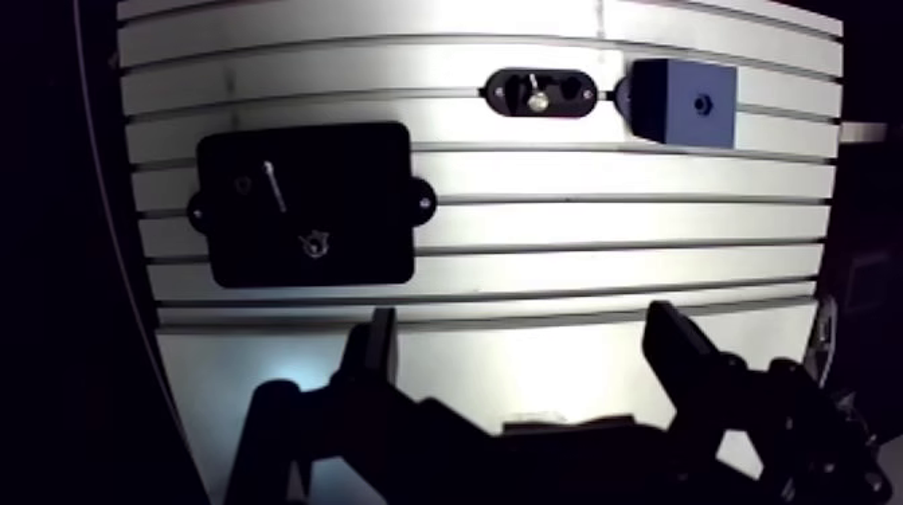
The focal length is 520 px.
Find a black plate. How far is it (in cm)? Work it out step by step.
Pixel: (304, 204)
Edges: (309, 125), (314, 285)
Size in pixels = √((314 - 309)² + (285 - 125)²) = 160 px
True size ≈ 15.2 cm
Depth = focal length × true size / size in pixels = 520 × 15.2 / 160 = 49.4 cm
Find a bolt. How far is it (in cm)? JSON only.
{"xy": [536, 96], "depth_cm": 43.5}
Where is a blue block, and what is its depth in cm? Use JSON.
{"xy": [673, 114], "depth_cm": 39.0}
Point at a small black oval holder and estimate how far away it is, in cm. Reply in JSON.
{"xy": [504, 96], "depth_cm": 43.7}
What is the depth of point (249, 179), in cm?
45.5
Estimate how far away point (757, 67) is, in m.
0.44
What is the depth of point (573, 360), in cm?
53.0
